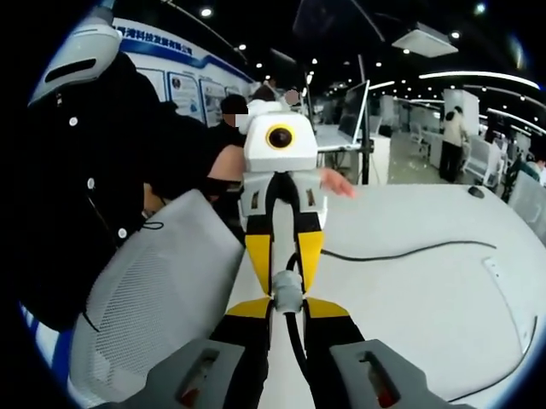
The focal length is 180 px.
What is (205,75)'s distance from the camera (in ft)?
6.362

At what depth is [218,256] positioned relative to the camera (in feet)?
1.200

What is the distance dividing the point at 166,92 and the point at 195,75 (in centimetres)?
74.0

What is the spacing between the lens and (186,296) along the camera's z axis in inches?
10.14

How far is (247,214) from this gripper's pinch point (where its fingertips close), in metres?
0.081

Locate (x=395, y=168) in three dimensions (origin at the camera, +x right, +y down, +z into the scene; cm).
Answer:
(226.6, -87.2, 299.1)

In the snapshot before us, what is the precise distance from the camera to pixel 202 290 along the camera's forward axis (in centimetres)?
29.1

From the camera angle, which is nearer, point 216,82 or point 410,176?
point 216,82

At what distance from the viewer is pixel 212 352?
0.168 ft

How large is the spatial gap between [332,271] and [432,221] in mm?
349

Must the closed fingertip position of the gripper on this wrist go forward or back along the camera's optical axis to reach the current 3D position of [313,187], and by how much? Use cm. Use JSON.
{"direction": "forward", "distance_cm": 5.9}

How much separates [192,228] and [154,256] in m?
0.102

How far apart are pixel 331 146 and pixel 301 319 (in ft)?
1.772

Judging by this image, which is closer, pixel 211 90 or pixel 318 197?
pixel 318 197

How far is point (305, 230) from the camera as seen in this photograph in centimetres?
16.2

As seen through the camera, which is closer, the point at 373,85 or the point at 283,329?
the point at 283,329

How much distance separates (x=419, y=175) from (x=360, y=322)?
350.0 centimetres

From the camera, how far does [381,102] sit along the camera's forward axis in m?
4.101

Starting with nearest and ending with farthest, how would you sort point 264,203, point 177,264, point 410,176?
point 264,203 → point 177,264 → point 410,176

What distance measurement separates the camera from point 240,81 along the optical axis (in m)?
3.265

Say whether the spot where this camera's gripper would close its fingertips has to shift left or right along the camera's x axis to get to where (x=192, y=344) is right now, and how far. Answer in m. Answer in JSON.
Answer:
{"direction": "left", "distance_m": 0.041}

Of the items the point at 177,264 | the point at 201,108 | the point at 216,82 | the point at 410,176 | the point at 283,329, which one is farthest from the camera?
the point at 410,176

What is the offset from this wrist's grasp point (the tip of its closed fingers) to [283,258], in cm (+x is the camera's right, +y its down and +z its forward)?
(0.2, 3.4, 23.9)

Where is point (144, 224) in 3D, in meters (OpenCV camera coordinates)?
(-0.229, 0.021, 0.242)

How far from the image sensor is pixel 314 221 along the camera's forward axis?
0.167 m

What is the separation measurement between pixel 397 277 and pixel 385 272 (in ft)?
0.088

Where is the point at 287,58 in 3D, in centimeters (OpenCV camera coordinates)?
(6.0, -129.7, 111.3)
